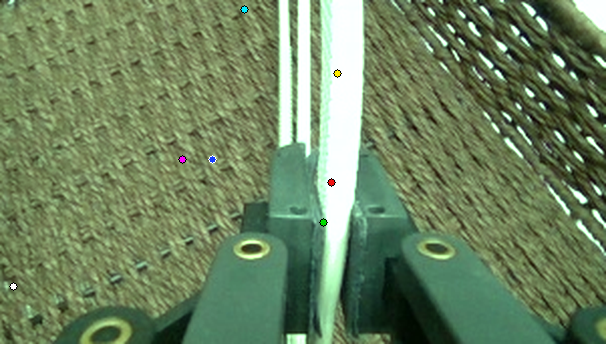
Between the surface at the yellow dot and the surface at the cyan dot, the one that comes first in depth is the surface at the yellow dot.
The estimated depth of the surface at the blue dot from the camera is 21.0 centimetres.
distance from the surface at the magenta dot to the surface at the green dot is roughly 14.1 centimetres
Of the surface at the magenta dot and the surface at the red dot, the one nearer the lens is the surface at the red dot.
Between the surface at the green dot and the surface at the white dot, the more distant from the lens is the surface at the white dot.
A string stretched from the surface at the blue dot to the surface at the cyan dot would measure 9.3 centimetres.
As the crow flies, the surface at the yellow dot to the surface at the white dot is 18.4 centimetres.
